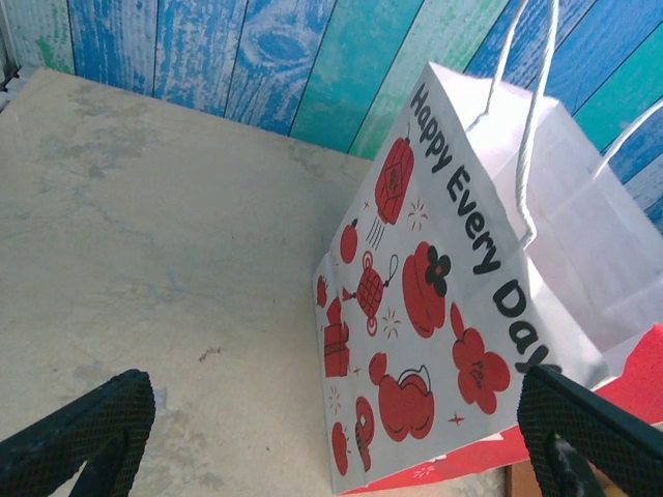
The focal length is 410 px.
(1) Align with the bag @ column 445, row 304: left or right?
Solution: Right
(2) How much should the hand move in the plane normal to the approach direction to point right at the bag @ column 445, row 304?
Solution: Right: 2.4 inches; down: 2.1 inches
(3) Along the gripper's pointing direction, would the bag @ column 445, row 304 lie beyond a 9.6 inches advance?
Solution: No
